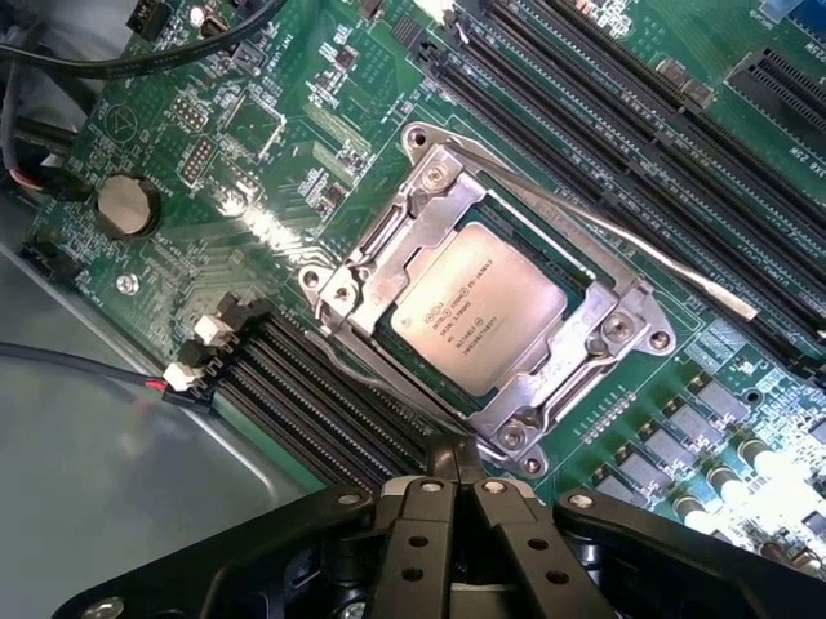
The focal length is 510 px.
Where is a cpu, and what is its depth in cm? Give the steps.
Location: (480, 307)
Edges: (431, 363), (524, 256)
Apparent size = sqrt((524 - 431)^2 + (363 - 256)^2) = 142 px
Real size ≈ 4.3 cm
Distance from the camera = focal length * real size / apparent size = 510 * 4.3 / 142 = 15.4 cm
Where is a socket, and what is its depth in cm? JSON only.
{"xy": [387, 239], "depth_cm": 15.5}
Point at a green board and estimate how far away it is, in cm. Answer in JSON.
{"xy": [258, 116], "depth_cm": 16.2}
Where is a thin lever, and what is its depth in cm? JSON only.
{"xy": [656, 255], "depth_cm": 14.4}
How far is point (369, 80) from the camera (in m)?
0.153
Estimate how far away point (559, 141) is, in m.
0.144
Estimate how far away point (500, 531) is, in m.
0.090
